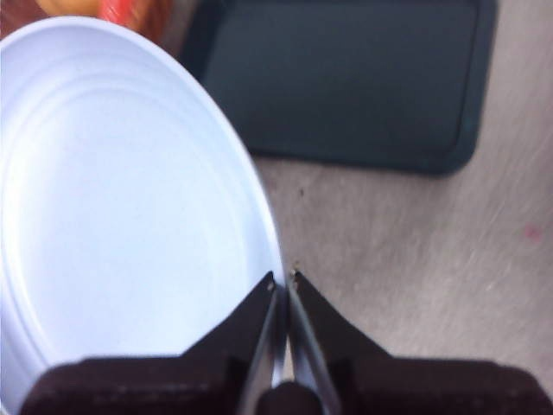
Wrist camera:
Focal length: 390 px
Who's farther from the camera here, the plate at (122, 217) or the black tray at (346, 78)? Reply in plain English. Probably the black tray.
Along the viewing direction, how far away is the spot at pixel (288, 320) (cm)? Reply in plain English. Close to 12.0 centimetres.
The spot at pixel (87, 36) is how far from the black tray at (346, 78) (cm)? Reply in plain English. Around 21.4 centimetres.
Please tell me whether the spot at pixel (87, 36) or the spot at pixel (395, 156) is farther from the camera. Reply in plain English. Farther: the spot at pixel (395, 156)
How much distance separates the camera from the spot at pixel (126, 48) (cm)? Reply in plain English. Roughly 14.6 centimetres.
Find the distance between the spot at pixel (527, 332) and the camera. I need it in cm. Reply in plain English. Looks like 24.4 centimetres.
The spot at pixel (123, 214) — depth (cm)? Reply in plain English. Depth: 17.6 centimetres.
